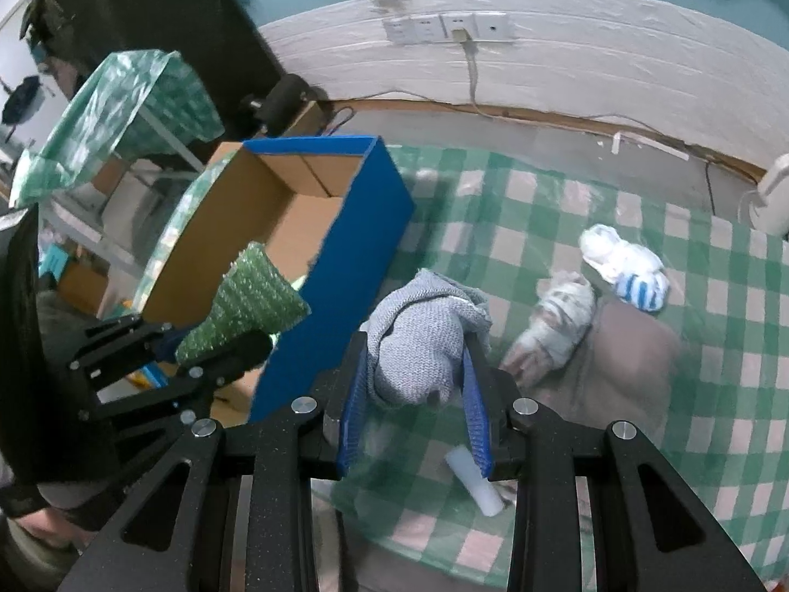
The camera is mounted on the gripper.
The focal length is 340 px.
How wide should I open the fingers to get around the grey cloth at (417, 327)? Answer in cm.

around 4.3 centimetres

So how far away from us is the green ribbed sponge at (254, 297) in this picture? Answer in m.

around 0.160 metres

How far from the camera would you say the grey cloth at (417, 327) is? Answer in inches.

around 4.4 inches

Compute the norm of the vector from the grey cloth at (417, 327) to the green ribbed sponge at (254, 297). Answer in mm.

around 96 millimetres

